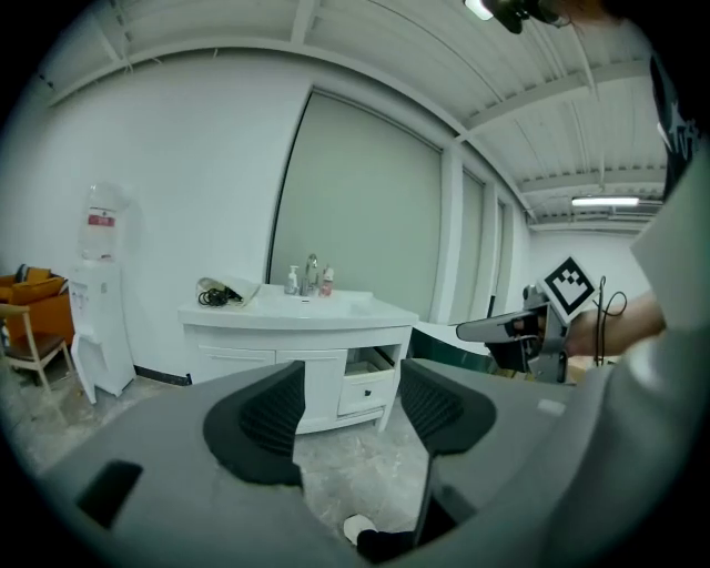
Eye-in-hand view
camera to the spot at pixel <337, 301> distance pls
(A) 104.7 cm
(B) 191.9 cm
A
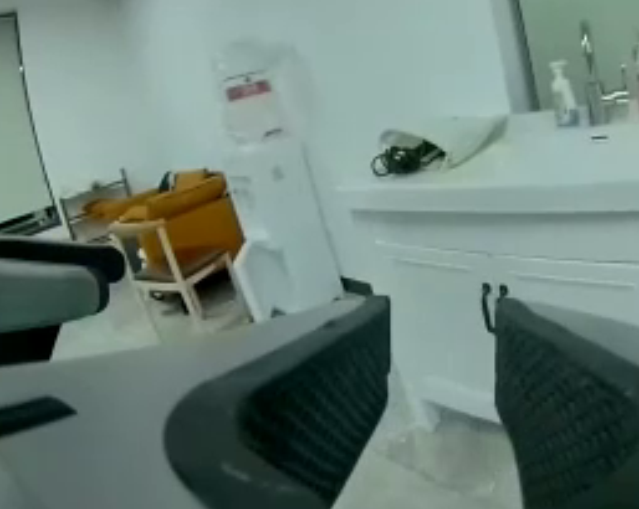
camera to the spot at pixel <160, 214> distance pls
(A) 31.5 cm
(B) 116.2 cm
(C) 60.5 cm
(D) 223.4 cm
D
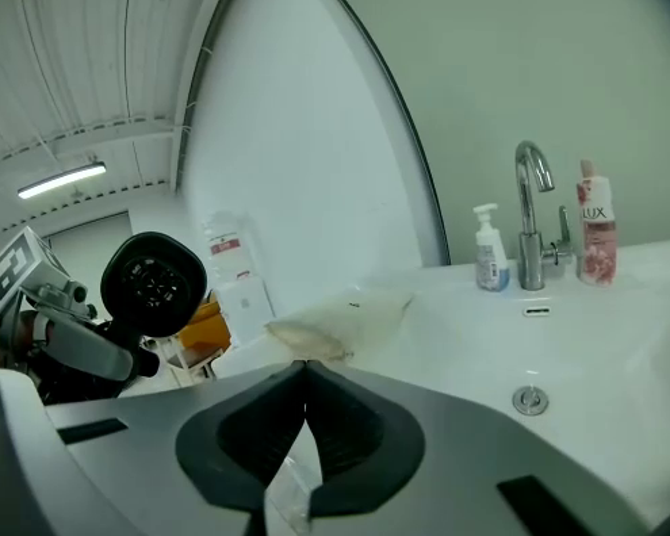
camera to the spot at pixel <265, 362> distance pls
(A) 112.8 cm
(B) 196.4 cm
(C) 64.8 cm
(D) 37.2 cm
D
